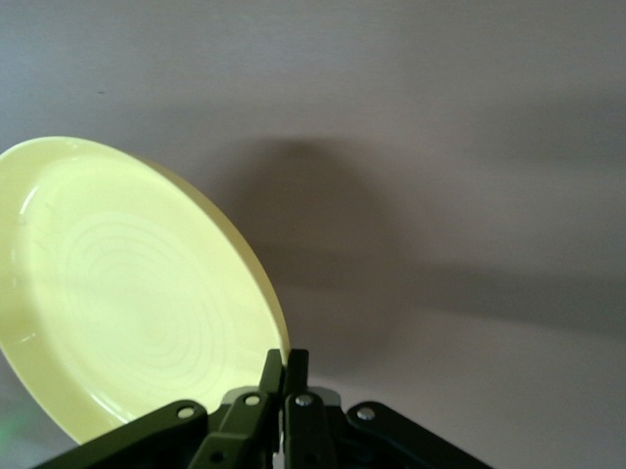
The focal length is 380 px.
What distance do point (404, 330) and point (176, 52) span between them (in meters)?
0.242

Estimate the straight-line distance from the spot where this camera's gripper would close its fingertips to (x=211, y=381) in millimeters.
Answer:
52

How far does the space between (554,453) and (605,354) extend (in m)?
0.088

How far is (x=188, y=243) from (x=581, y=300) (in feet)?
0.711

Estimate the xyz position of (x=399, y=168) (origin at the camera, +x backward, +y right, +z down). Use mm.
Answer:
(-224, 50, -40)

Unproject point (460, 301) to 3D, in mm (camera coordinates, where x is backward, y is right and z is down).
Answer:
(-241, 92, 42)

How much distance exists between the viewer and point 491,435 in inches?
10.64

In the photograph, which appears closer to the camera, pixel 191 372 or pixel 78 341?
pixel 191 372

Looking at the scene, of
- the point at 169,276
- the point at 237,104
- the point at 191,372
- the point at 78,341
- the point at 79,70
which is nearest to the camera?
the point at 169,276

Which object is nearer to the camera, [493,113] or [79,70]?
[493,113]

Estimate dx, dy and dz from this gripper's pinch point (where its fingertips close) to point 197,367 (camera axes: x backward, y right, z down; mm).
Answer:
(-29, -50, 8)

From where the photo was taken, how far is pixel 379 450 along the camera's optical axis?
102mm

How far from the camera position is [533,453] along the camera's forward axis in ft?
0.866

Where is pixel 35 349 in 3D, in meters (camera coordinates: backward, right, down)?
(-0.216, -0.161, 0.065)

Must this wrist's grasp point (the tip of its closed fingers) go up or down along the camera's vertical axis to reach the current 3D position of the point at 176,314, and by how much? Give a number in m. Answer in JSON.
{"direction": "up", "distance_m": 0.022}

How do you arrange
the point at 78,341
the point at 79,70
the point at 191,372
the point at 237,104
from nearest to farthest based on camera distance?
the point at 191,372
the point at 78,341
the point at 237,104
the point at 79,70

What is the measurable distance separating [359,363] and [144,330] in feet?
0.527

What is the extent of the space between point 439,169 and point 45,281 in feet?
0.748

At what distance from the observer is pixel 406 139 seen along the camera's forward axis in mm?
216

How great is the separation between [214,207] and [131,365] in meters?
0.123

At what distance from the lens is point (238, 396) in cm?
12.4

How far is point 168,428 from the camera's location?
103mm

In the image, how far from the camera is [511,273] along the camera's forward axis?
223mm

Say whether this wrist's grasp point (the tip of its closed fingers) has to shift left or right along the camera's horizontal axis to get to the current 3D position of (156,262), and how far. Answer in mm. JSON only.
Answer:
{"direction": "left", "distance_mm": 62}

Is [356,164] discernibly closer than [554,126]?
No

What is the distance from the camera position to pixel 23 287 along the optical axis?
0.683 feet

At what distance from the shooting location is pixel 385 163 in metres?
0.225
